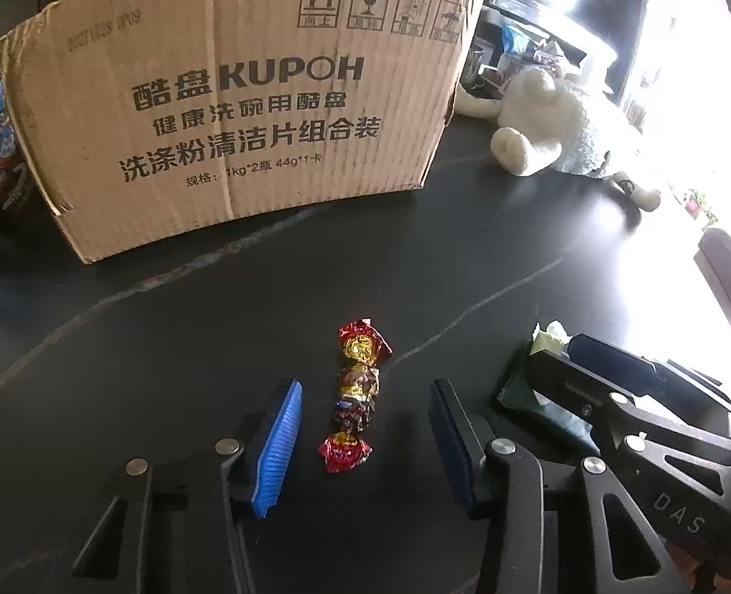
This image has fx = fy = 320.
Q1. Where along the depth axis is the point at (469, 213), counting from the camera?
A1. 22.0 cm.

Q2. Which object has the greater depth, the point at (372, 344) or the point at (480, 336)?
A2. The point at (480, 336).

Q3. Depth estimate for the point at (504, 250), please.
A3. 20.5 cm.

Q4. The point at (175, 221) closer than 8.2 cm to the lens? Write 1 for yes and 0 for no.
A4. 0

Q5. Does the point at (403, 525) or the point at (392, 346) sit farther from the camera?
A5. The point at (392, 346).

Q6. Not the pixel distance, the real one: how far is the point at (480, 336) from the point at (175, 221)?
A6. 18.0 cm.

